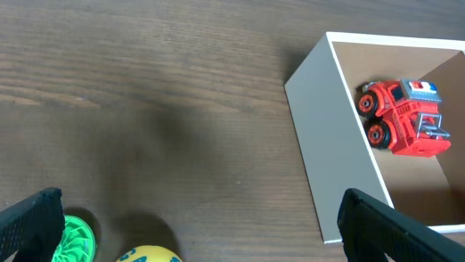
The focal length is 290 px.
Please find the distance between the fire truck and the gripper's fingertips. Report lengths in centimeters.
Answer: 32.2 cm
